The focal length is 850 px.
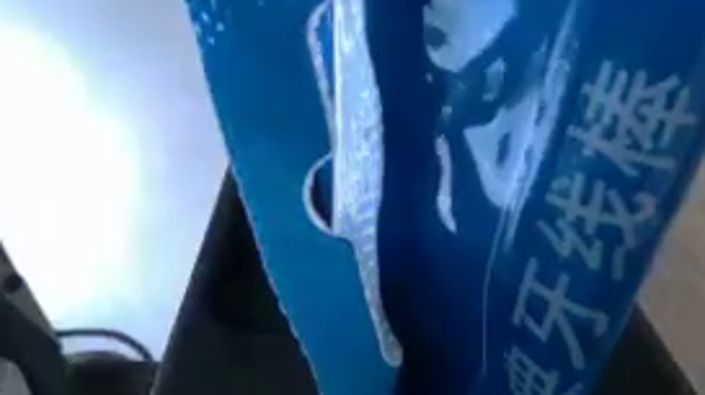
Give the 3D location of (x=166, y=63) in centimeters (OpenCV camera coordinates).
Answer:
(-39.1, -28.4, 174.1)

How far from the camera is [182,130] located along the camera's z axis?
169.0 centimetres

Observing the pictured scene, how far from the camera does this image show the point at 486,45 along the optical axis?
60mm

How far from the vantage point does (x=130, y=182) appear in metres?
1.756

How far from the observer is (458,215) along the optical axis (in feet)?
0.217

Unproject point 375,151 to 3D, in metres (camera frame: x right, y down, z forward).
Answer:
(0.002, -0.004, 0.063)

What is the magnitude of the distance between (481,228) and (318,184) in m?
0.013

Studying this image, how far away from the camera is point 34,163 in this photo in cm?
196.7

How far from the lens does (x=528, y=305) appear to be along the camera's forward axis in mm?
67

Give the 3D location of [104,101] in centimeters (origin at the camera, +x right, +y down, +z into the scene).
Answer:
(-55.6, -21.5, 185.0)

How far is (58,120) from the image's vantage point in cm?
193.9

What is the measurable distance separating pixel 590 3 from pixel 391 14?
0.53 inches

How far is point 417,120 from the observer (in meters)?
0.063

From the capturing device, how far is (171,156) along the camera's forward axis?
66.67 inches
